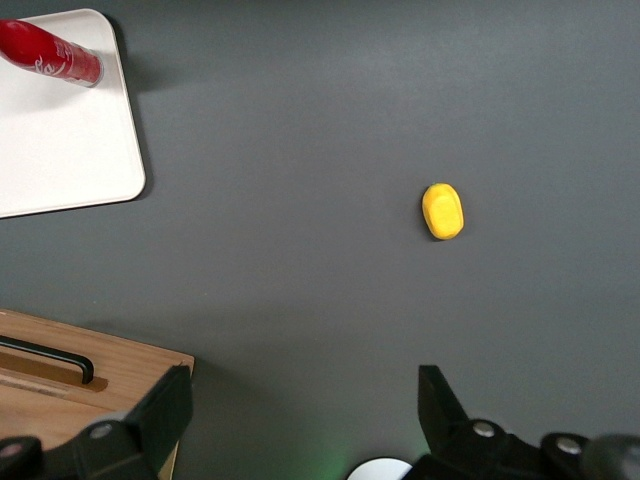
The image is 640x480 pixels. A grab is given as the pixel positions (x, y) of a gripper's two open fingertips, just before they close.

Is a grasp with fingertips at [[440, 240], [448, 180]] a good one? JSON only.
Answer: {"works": true}

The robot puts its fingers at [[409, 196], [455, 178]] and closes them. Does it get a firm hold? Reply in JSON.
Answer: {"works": false, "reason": "slips"}

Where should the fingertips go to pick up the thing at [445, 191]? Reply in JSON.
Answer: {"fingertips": [[416, 218], [462, 202]]}

